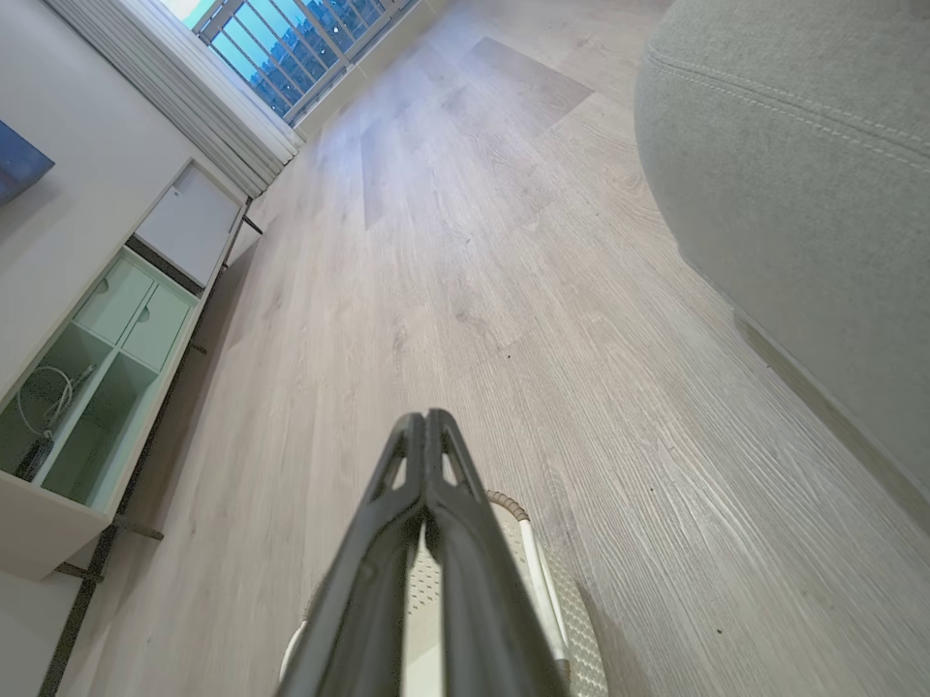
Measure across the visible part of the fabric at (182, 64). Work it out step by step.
True span ≈ 51.7 cm
Edge pixels: (149, 100), (202, 44)
Span in the image = sqrt((202 - 149)^2 + (100 - 44)^2) = 77 px
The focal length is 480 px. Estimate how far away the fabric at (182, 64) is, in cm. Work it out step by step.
Distance from the camera = focal length * true span / span in the image = 480 * 51.7 / 77 = 322.3 cm
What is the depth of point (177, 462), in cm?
158.0
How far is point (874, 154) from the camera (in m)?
0.200
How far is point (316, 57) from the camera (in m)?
3.623
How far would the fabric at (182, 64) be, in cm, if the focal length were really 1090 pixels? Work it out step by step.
Distance from the camera = focal length * true span / span in the image = 1090 * 51.7 / 77 = 731.9 cm
